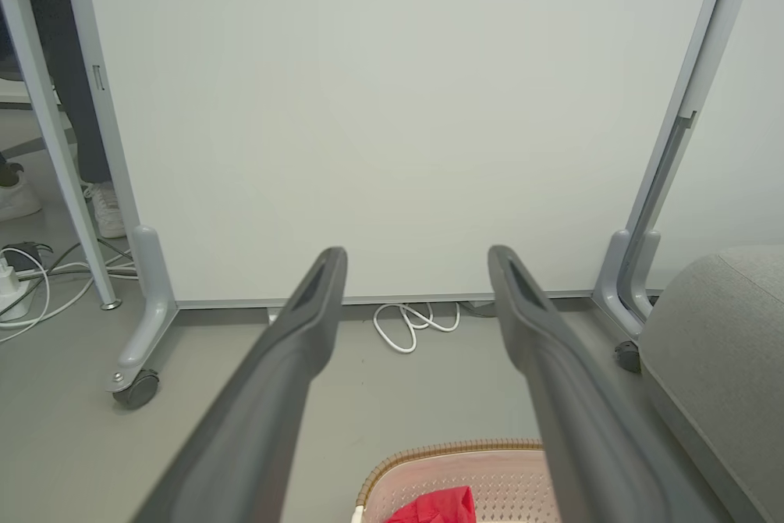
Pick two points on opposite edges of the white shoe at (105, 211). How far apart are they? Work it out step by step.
Physical size ≈ 16.5 cm
Opposite edges: (96, 183), (114, 237)
Size in the image = √((114 - 96)² + (237 - 183)²) = 57 px
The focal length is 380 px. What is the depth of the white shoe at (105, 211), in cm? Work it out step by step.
Depth = focal length × physical size / size in the image = 380 × 16.5 / 57 = 110.0 cm
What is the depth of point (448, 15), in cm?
58.5
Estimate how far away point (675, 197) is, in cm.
81.7
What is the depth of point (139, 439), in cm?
56.6
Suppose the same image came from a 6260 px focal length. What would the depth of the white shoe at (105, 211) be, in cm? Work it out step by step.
Depth = focal length × physical size / size in the image = 6260 × 16.5 / 57 = 1812.1 cm
